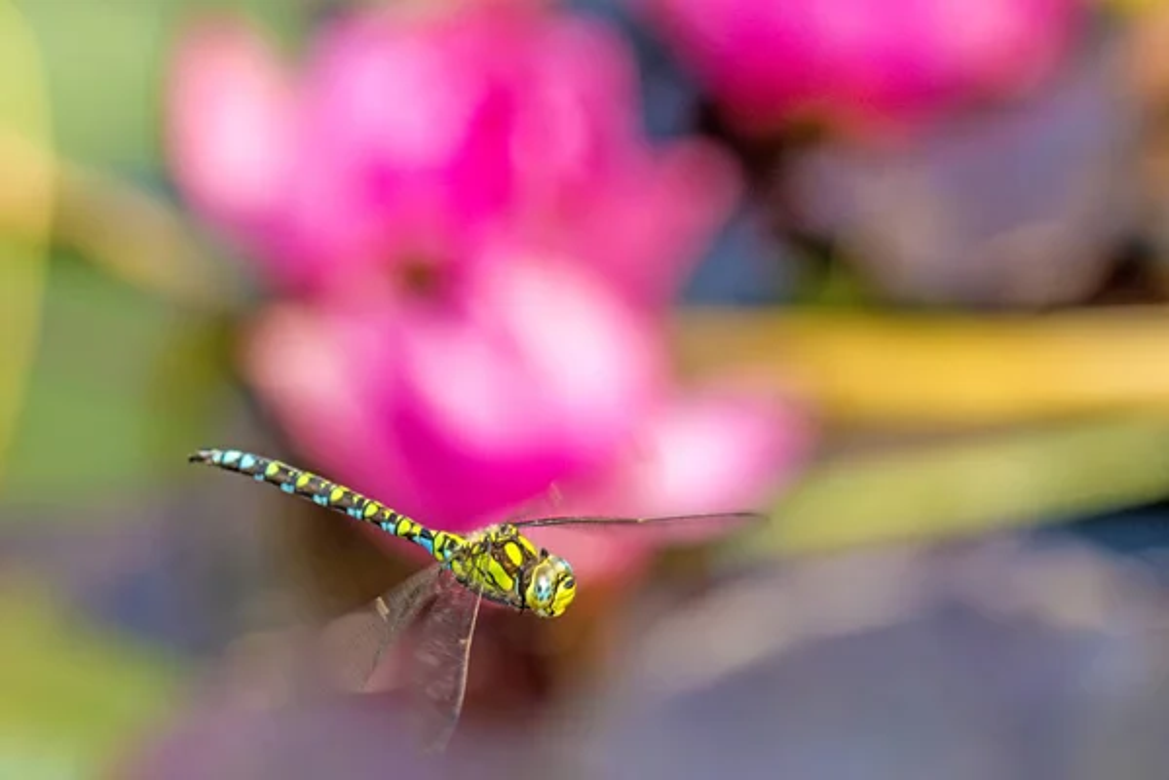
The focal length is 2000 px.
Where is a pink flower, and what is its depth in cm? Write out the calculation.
Pixel: (519, 416)
Endpoints: (246, 365), (795, 463)
Apparent size = sqrt((795 - 246)^2 + (463 - 365)^2) = 558 px
True size: about 10.9 cm
Depth = focal length * true size / apparent size = 2000 * 10.9 / 558 = 39.1 cm
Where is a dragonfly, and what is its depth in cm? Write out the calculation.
Pixel: (441, 582)
Endpoints: (188, 457), (760, 519)
Apparent size = sqrt((760 - 188)^2 + (519 - 457)^2) = 575 px
True size: about 10.1 cm
Depth = focal length * true size / apparent size = 2000 * 10.1 / 575 = 35.1 cm
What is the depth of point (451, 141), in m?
0.40
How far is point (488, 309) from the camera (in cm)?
38.8
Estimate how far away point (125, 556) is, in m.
0.48
